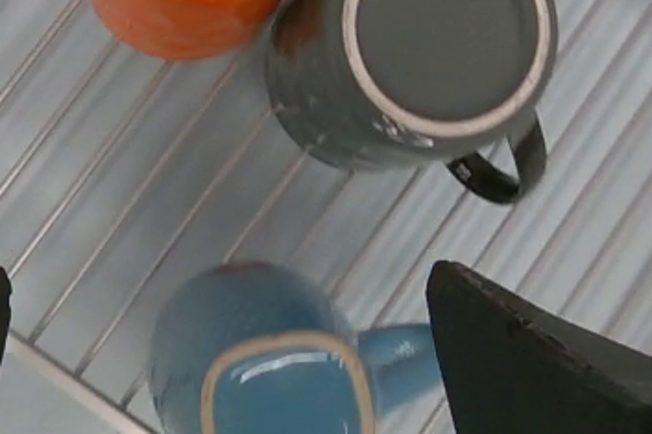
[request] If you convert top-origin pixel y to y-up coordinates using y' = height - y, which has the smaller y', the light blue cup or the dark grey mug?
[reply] the light blue cup
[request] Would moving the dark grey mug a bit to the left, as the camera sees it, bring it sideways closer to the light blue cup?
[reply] yes
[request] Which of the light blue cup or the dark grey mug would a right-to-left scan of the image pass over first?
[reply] the dark grey mug
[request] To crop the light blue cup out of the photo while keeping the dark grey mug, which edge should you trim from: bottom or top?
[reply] bottom
